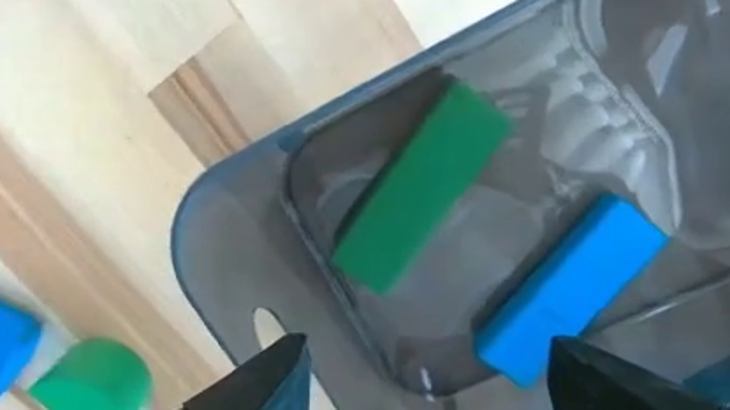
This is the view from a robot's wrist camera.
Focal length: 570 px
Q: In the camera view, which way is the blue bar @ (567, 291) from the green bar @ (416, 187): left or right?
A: right
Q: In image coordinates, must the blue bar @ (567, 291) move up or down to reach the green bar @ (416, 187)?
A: up
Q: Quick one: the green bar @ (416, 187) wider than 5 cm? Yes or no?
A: no
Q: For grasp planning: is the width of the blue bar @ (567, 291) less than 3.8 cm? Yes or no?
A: yes
